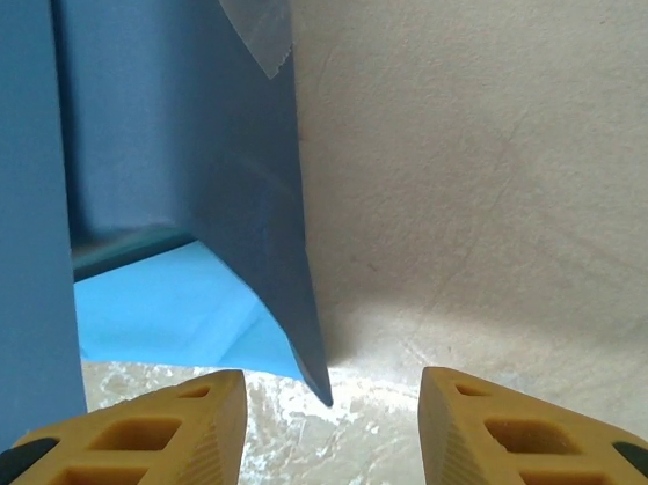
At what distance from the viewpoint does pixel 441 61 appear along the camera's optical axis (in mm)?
127

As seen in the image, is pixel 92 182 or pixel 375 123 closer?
pixel 92 182

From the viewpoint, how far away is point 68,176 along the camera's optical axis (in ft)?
0.261

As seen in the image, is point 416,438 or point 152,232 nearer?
point 152,232

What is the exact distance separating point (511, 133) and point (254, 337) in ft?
0.334

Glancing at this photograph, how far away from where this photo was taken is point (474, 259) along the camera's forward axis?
5.22 inches

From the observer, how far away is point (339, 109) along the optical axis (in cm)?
13.7

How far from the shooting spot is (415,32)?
0.419 ft

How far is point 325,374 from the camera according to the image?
14.4 centimetres

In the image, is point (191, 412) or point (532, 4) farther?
point (532, 4)

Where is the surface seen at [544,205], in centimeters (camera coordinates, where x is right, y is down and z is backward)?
(6.1, -1.0, -12.5)

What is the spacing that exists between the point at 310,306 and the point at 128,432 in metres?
0.072

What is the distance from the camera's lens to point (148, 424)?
0.242 feet

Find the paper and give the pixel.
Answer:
(264, 183)

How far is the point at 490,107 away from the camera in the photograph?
0.411ft

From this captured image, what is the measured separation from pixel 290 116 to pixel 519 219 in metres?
0.072

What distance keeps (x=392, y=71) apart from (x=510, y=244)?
0.061 metres

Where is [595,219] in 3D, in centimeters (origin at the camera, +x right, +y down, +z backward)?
(7.4, -0.6, -12.2)
